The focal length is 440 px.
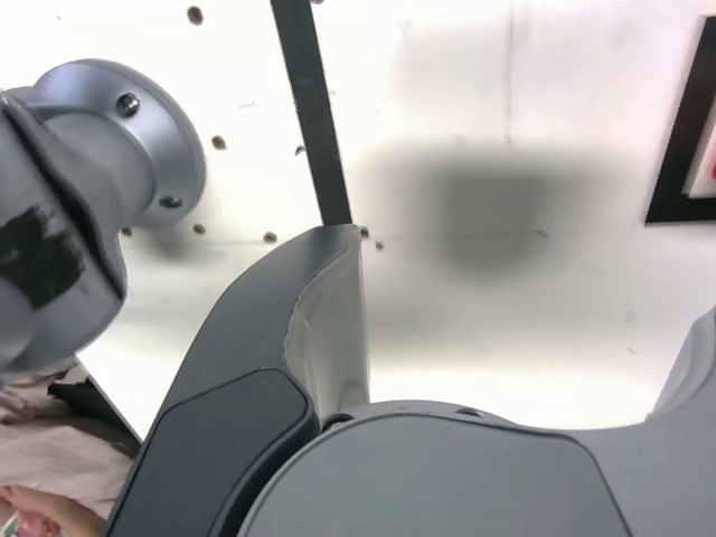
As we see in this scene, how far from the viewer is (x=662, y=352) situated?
1.007 feet

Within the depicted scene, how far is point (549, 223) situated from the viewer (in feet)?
0.847

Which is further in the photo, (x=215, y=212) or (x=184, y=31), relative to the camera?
(x=215, y=212)

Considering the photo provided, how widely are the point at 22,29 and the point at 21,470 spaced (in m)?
1.191

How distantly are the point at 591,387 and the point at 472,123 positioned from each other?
0.237 metres

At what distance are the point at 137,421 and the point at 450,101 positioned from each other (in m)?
0.475

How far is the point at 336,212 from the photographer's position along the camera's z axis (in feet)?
0.909

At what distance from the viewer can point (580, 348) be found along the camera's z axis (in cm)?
31.7

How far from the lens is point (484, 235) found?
271 mm

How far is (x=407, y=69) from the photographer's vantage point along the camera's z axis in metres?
0.218

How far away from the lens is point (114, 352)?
1.355ft

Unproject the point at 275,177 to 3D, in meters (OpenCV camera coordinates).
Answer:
(-0.048, -0.056, 0.268)

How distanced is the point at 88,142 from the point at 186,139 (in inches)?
1.98

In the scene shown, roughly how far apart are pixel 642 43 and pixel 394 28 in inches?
4.43

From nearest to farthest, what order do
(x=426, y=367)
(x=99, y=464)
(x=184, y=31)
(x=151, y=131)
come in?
(x=184, y=31) < (x=151, y=131) < (x=426, y=367) < (x=99, y=464)

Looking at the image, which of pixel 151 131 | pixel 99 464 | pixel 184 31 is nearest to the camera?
pixel 184 31

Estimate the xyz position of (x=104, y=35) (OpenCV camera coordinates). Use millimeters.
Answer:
(-133, -124, 230)

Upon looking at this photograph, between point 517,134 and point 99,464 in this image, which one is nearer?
point 517,134

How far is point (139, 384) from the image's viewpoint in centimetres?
44.2

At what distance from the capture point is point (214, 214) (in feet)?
0.959

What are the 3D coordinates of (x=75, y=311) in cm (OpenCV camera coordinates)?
(-12.7, 1.9, 19.7)

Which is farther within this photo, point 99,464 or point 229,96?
point 99,464

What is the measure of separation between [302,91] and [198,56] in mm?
58
